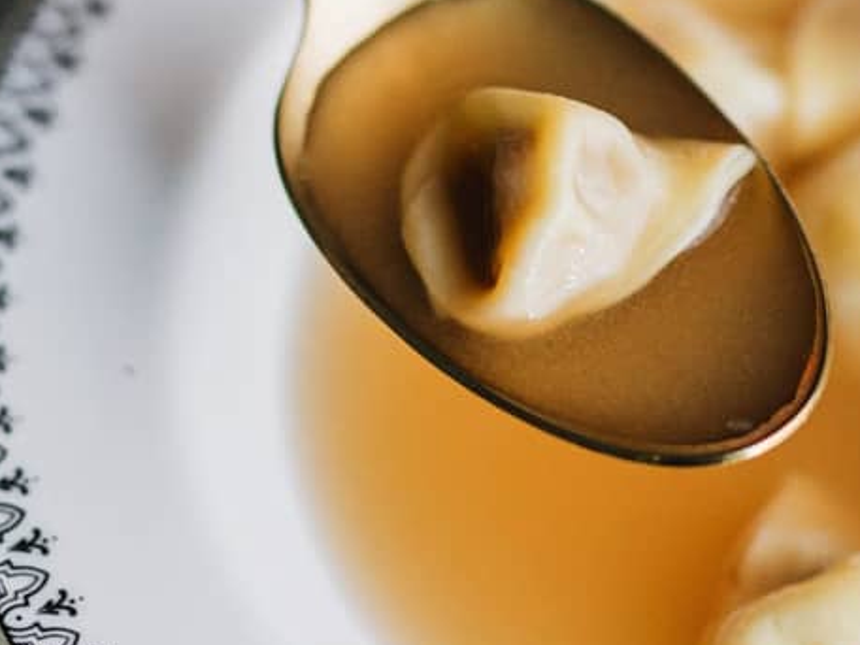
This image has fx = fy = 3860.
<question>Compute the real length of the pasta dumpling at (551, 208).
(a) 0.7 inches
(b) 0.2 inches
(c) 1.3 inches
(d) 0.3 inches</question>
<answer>(c) 1.3 inches</answer>
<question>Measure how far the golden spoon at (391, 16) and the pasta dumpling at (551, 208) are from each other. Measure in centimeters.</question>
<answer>2.9 centimeters</answer>
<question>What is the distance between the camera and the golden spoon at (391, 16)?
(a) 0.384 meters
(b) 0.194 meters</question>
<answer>(a) 0.384 meters</answer>
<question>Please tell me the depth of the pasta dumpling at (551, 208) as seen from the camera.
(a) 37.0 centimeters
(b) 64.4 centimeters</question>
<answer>(a) 37.0 centimeters</answer>
